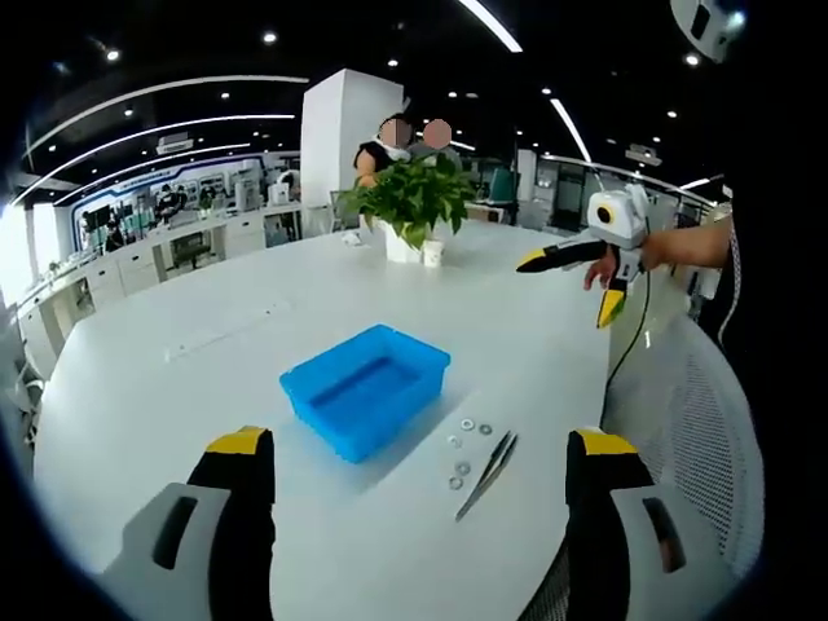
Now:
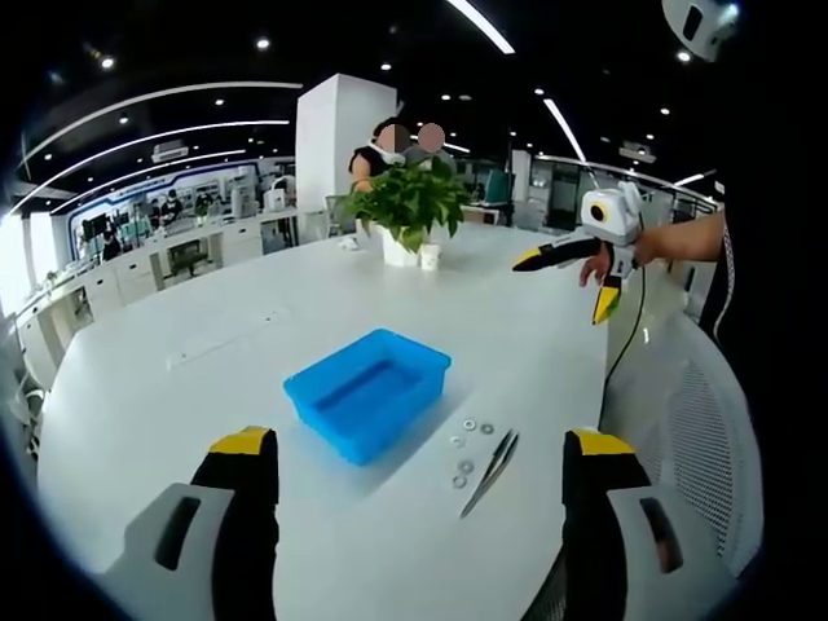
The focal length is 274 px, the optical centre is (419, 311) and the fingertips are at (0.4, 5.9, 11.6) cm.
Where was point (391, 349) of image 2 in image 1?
[390, 346]
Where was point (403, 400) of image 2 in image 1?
[400, 398]
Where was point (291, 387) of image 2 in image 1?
[287, 382]
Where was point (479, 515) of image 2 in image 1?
[475, 517]
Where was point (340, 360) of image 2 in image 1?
[338, 355]
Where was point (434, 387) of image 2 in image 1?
[432, 385]
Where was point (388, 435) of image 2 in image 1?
[385, 433]
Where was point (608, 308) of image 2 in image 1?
[613, 312]
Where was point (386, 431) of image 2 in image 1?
[383, 429]
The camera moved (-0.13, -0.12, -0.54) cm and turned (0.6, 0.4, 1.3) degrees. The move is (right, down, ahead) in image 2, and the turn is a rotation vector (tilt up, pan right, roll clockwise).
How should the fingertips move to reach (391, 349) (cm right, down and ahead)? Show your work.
Match in image 1: (390, 346)
Lens distortion: small
With the camera's turn undone = (390, 346) rotated by (-0.6, -0.4, -1.3) degrees = (389, 350)
Disparity in x = 389 - 391 = -2 px, too small to triangulate
Depth by eye ≈ 37.9 cm
Right of the camera = (x - centre x) * depth / focal length = (391 - 419) * 37.9 / 274 = -3.9 cm
Down from the camera = (y - centre y) * depth / focal length = (349 - 311) * 37.9 / 274 = 5.3 cm
From the fingertips = (right, down, depth) - fingertips = (-3.9, 5.3, 37.9) - (0.4, 5.9, 11.6) = (-4.3, -0.6, 26.3) cm
Would closing now pinch that exact spot? no
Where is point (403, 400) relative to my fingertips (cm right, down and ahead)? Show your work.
Match in image 1: (400, 398)
Lens distortion: small
With the camera's turn undone = (400, 398) rotated by (-0.6, -0.4, -1.3) degrees = (400, 402)
Disparity in x = 400 - 403 = -3 px, too small to triangulate
Depth by eye ≈ 26.1 cm
Right of the camera ≈ -1.6 cm
Down from the camera ≈ 8.8 cm
From the fingertips = (right, down, depth) - fingertips = (-1.6, 8.8, 26.1) - (0.4, 5.9, 11.6) = (-2.0, 2.9, 14.5) cm
Would closing now pinch that exact spot? no
